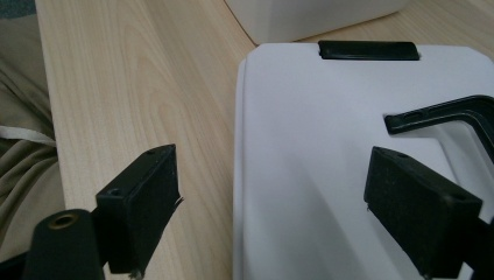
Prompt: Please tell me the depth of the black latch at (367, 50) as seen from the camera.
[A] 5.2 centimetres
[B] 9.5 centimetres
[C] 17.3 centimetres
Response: C

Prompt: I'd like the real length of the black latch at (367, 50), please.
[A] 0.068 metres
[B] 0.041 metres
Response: A

